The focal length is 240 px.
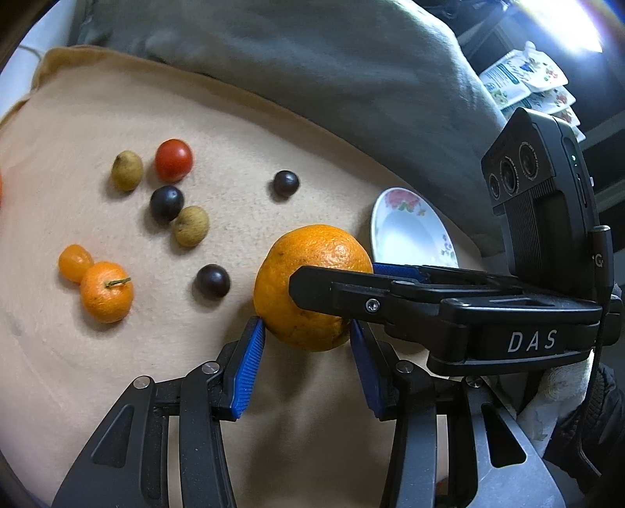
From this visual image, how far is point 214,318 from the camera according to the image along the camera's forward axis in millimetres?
143

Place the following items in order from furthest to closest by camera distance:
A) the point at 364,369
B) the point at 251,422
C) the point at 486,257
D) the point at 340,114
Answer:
the point at 486,257 → the point at 340,114 → the point at 251,422 → the point at 364,369

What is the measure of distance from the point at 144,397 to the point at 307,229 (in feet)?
0.33

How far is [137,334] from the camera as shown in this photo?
0.11 m

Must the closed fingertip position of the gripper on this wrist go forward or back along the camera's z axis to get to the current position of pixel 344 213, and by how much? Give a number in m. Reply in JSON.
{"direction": "forward", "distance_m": 0.100}

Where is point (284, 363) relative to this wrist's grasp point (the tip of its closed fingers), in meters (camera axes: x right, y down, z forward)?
(-0.016, 0.041, 0.028)

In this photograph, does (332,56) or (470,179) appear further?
(470,179)

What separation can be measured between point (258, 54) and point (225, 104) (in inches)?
2.53

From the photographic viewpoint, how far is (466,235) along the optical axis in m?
0.36

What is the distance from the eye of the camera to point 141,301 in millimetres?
121

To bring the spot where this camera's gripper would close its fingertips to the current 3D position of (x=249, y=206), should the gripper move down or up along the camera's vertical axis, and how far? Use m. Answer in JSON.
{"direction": "up", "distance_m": 0.074}

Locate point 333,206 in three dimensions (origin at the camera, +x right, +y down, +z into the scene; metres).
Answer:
(0.025, -0.048, 0.225)

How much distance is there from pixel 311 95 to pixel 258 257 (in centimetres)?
15.7

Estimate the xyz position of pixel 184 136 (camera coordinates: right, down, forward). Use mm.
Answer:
(-104, -102, 163)

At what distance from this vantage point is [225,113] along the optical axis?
189mm

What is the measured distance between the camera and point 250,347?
0.09 m

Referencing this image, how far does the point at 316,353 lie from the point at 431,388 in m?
0.12

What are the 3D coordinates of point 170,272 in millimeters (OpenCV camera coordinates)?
(-89, 10, 136)

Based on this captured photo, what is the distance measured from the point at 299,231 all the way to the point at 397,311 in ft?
0.20

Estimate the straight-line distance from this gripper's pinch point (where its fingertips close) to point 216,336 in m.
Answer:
0.06

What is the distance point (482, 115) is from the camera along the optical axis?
0.535ft

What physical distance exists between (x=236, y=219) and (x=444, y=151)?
231 millimetres

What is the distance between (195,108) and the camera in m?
0.17

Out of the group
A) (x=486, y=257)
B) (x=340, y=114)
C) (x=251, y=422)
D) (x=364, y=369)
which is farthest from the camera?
(x=486, y=257)

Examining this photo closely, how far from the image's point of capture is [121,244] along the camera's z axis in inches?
4.78

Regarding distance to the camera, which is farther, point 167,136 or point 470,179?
point 470,179

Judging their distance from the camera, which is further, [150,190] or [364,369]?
[150,190]
